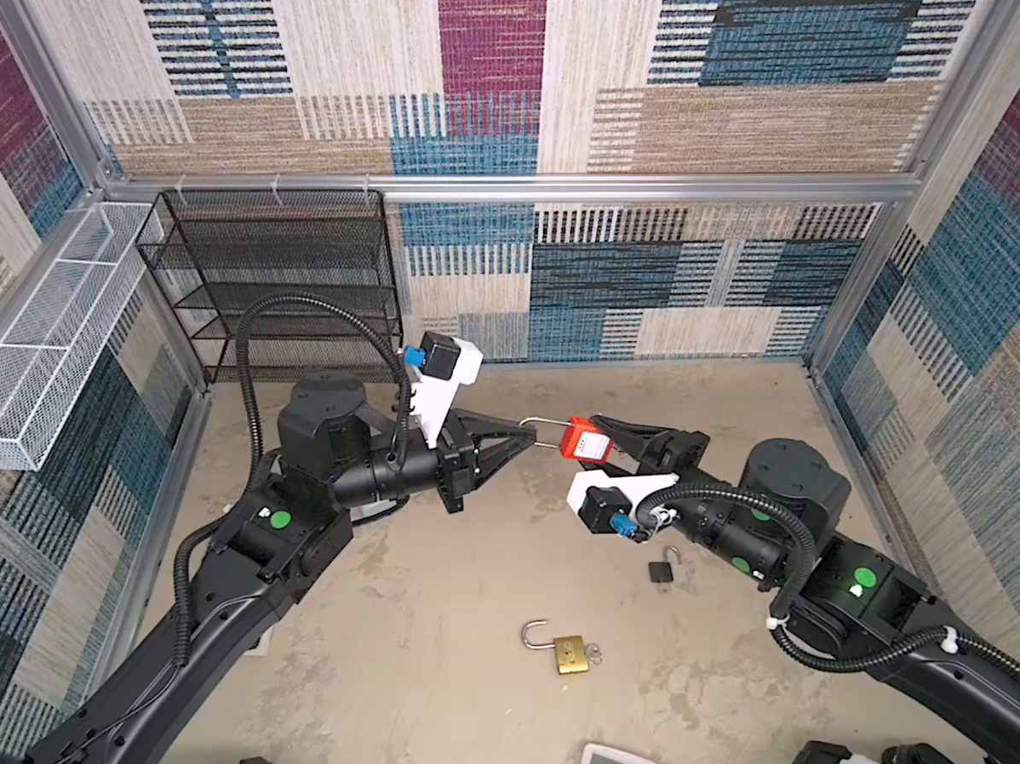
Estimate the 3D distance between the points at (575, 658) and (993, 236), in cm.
78.3
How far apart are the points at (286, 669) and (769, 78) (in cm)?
103.6
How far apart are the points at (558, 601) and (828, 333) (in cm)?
75.2
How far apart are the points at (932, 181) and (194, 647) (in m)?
1.139
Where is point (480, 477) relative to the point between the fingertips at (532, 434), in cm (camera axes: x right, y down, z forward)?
-4.9, 4.0, -2.2
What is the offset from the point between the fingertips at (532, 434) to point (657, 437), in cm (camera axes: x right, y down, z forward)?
10.7, 0.3, -4.4
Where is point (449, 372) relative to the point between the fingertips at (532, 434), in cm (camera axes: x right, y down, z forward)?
-7.4, -5.3, -7.3
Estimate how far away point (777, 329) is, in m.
1.241
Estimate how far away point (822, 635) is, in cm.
47.4
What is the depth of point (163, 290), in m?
1.116
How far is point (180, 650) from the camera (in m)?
0.433
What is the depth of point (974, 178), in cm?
88.2
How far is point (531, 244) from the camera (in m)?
1.090
